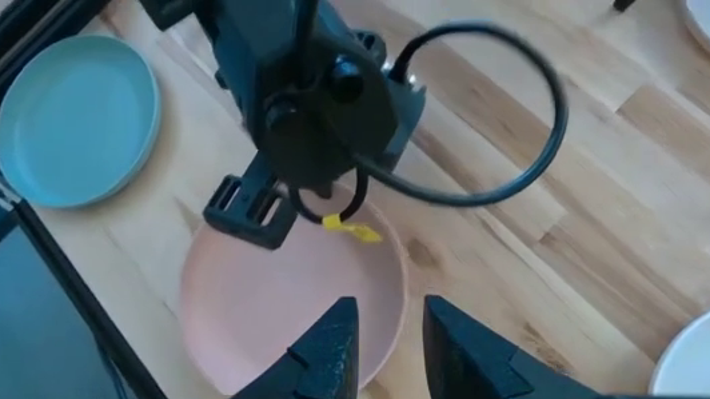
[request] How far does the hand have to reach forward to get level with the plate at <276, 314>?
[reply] 9.4 inches.
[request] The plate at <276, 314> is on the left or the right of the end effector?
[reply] Left.
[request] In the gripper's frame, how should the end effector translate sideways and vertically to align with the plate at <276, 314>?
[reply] Left by 3.0 inches / down by 5.4 inches.
